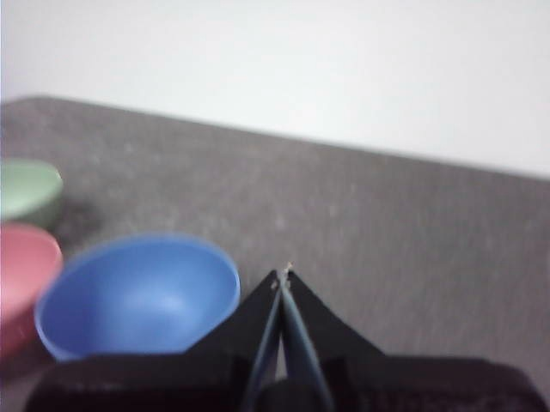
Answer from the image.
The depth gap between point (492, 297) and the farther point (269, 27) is 32.3 cm.
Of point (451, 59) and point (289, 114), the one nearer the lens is point (451, 59).
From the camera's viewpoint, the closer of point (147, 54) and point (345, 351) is point (345, 351).
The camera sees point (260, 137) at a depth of 80.7 cm.
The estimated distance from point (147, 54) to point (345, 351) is 89.8 cm.
